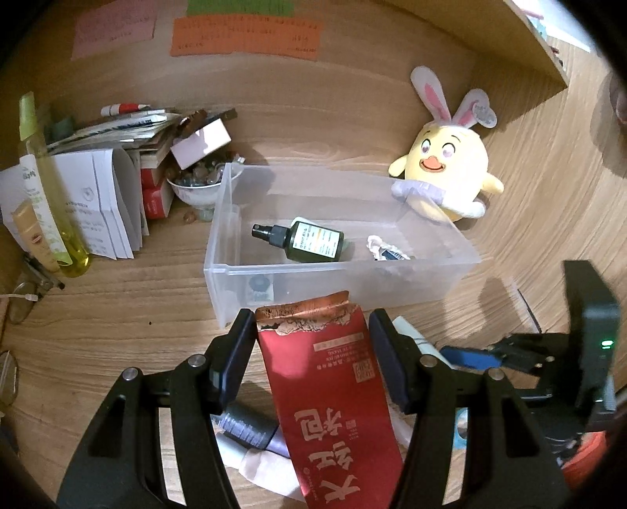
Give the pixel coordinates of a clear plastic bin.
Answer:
(243, 251)

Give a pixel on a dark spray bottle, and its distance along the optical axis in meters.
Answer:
(309, 245), 0.231 meters

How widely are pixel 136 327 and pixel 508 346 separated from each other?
337 millimetres

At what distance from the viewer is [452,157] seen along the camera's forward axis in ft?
0.999

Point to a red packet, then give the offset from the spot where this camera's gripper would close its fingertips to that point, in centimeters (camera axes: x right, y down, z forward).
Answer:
(333,396), offset (0.9, 3.0, -3.5)

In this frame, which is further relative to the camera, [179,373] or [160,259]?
[160,259]

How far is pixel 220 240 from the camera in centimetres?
17.6

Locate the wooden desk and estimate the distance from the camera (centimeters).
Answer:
(117,313), 17.1 centimeters

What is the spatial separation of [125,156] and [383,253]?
30.3cm

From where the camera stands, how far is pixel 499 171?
317mm

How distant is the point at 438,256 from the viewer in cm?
27.4

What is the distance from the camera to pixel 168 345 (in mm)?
167

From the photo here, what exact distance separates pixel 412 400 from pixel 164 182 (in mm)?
317

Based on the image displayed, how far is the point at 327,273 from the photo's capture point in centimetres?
16.9

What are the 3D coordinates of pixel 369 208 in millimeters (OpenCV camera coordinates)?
(81, -64, 336)

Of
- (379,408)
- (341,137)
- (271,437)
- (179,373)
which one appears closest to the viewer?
(179,373)

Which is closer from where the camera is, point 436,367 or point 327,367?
point 436,367

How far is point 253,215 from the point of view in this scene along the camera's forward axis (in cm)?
30.3

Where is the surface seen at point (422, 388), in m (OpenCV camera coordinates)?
(0.036, 0.045, 0.065)

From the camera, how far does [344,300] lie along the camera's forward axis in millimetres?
121

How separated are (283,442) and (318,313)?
0.095 meters
